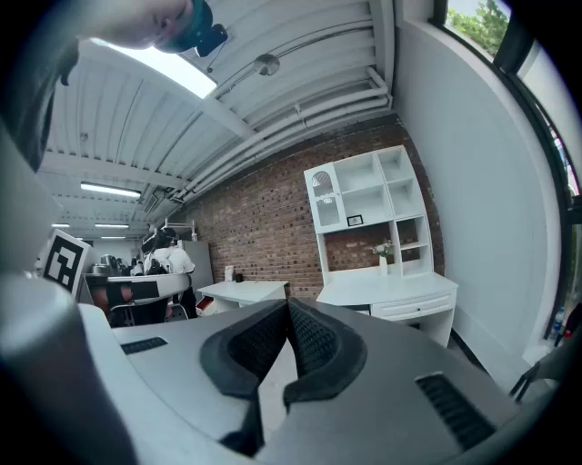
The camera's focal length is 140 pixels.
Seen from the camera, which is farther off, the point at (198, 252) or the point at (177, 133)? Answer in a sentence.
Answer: Of the point at (198, 252) and the point at (177, 133), the camera is farther from the point at (198, 252).
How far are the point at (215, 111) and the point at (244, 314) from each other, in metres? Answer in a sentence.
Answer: The direct distance between the point at (215, 111) and the point at (244, 314) works out to 1.87 meters.
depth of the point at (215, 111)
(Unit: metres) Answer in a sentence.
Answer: The camera is separated from the point at (215, 111) by 1.12 meters.
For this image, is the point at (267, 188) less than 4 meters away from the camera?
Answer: Yes.
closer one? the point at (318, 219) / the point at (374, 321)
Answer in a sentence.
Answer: In this photo, of the point at (318, 219) and the point at (374, 321), the one closer to the camera is the point at (374, 321).
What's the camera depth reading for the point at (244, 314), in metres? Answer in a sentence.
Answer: The point at (244, 314) is at a depth of 0.08 meters.
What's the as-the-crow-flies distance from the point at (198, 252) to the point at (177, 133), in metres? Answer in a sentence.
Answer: distance from the point at (198, 252) to the point at (177, 133) is roughly 1.90 meters
